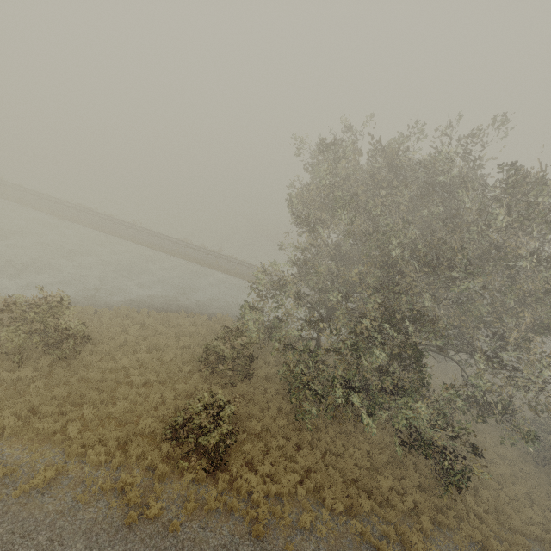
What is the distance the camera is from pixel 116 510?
857cm

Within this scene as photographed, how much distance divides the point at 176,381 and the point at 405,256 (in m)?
12.7

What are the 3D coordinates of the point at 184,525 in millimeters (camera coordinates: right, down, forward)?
(-2913, 8021, 8836)

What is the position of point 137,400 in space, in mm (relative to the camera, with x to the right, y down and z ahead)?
(-6281, 5694, 12523)

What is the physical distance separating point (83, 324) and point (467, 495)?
2058 cm

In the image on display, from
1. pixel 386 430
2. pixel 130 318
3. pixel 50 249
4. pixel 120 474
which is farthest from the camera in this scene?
pixel 50 249

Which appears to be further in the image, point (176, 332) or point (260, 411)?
point (176, 332)

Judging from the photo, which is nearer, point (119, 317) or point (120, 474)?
point (120, 474)

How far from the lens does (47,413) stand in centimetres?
1041

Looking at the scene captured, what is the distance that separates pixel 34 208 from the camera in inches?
1186

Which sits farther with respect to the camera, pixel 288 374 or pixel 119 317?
pixel 119 317

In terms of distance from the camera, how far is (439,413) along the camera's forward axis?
561 inches

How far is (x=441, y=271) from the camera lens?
32.8 ft

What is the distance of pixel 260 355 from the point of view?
757 inches

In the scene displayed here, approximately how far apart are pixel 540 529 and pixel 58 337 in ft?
81.1

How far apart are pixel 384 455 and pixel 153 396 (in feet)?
39.2

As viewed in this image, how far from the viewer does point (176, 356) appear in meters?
16.1

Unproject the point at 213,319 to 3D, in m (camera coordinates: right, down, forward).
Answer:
(-4.78, 3.44, 21.39)

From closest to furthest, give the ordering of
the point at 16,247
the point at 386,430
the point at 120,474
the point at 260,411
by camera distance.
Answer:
the point at 120,474, the point at 260,411, the point at 386,430, the point at 16,247

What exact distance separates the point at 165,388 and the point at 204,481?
4.67 metres

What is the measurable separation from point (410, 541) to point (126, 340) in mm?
16172
